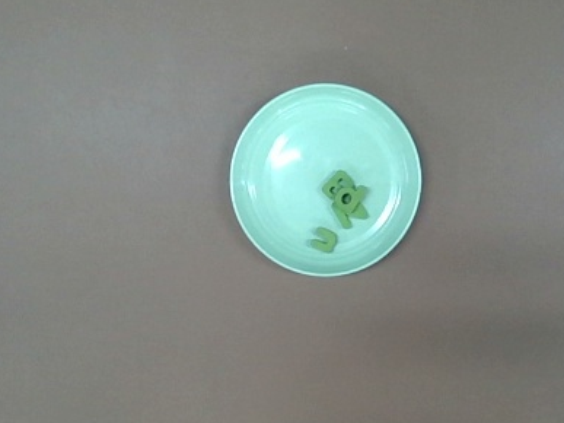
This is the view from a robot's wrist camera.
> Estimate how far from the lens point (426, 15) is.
around 0.598 m
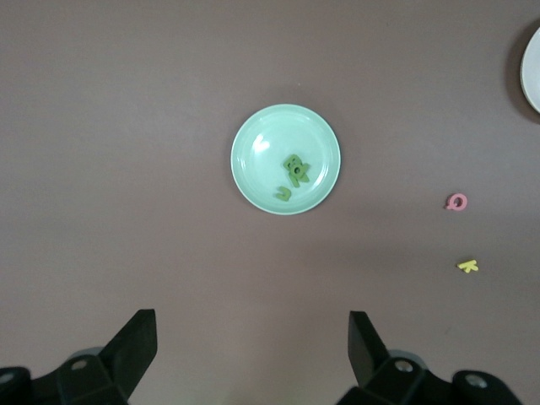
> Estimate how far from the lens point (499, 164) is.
around 0.610 m
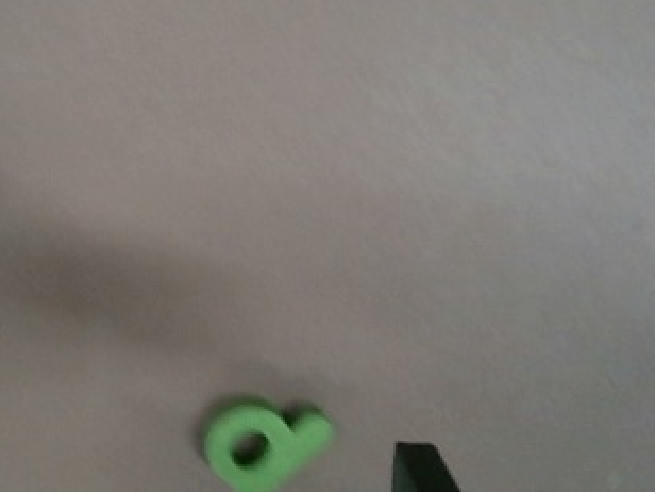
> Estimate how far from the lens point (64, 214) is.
around 0.211 m
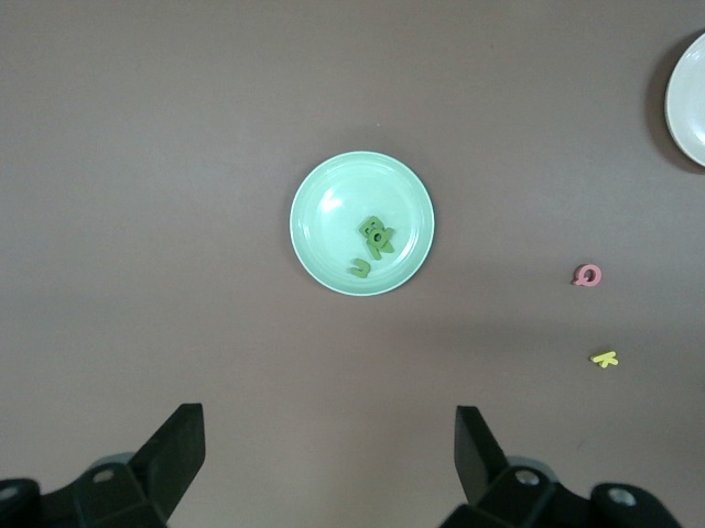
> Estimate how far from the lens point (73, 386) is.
around 0.656 m
